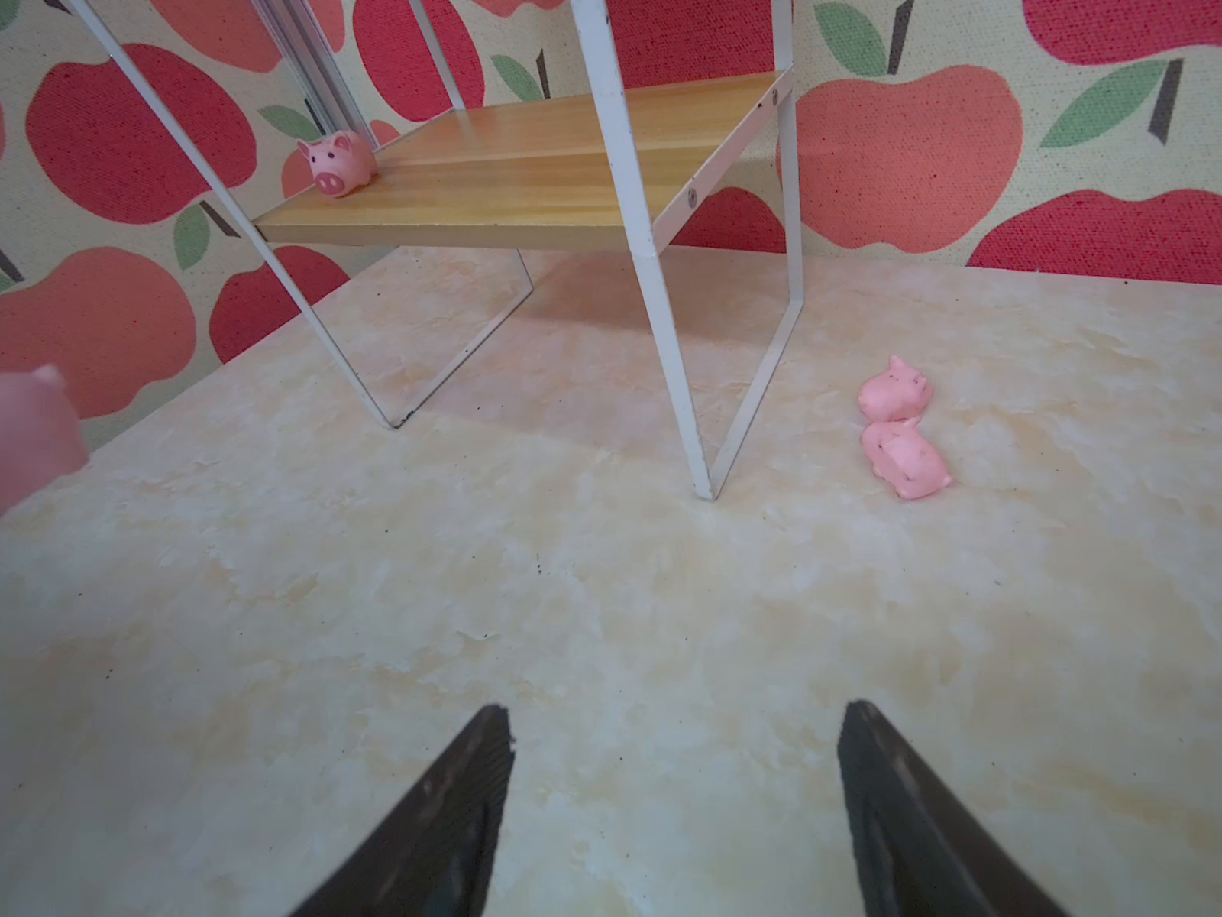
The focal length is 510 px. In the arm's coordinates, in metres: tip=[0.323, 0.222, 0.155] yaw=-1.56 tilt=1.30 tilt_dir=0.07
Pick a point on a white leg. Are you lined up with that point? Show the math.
White leg: at (602, 68)
Spot straight below the gripper: (743, 879)
Offset right in the picture ≈ -0.008 m
Offset up in the picture ≈ 0.164 m
Picture right, in the arm's axes = (cos(yaw), sin(yaw)) = (cos(-1.56), sin(-1.56)) = (0.011, -1.000)
Picture up, in the arm's axes = (-sin(yaw), cos(yaw)) = (1.000, 0.011)
Move = offset right · picture right + offset up · picture up = -0.008 · (0.011, -1.000) + 0.164 · (1.000, 0.011) = (0.164, 0.010) m
Goal = tip + move = (0.323, 0.222) + (0.164, 0.010) = (0.487, 0.232) m
Distance to move = √(0.164² + 0.010²) = 0.164 m
Lined up (within 0.02 m)? 0.164 ≥ 0.02, so no
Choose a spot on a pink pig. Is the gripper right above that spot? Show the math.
Pink pig: at (343, 163)
Spot straight below the gripper: (743, 879)
Offset right in the picture ≈ -0.194 m
Offset up in the picture ≈ 0.298 m
Picture right, in the arm's axes = (cos(yaw), sin(yaw)) = (cos(-1.56), sin(-1.56)) = (0.011, -1.000)
Picture up, in the arm's axes = (-sin(yaw), cos(yaw)) = (1.000, 0.011)
Move = offset right · picture right + offset up · picture up = -0.194 · (0.011, -1.000) + 0.298 · (1.000, 0.011) = (0.296, 0.197) m
Goal = tip + move = (0.323, 0.222) + (0.296, 0.197) = (0.619, 0.419) m
Distance to move = √(0.296² + 0.197²) = 0.356 m
Lined up (within 0.02 m)? 0.356 ≥ 0.02, so no
